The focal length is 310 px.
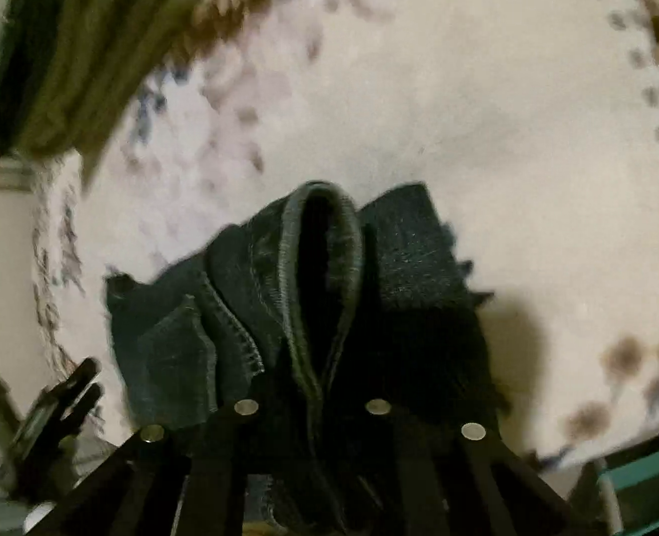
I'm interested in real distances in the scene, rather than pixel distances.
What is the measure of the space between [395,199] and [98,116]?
1.183 feet

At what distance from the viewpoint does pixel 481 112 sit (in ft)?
0.372

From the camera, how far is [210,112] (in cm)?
18.9

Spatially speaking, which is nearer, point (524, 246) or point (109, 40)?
point (524, 246)

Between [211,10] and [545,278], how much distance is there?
0.301 m

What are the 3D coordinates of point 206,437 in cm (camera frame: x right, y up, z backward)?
(-3.1, -4.4, -6.6)

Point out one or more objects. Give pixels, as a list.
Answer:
- teal crate (653, 488)

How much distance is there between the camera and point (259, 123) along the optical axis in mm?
170

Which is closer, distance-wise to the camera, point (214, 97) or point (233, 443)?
point (233, 443)

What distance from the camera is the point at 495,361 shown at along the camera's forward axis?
0.412 feet

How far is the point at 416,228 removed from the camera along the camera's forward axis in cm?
13.3

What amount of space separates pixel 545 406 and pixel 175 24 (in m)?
0.397

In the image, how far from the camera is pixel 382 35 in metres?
0.125

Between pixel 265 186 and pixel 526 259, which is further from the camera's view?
pixel 265 186

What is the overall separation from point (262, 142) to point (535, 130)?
148mm

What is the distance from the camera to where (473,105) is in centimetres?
11.4

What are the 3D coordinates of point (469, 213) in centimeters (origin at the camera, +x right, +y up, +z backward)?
(6.2, 2.4, -12.6)

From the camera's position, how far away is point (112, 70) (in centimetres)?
21.1
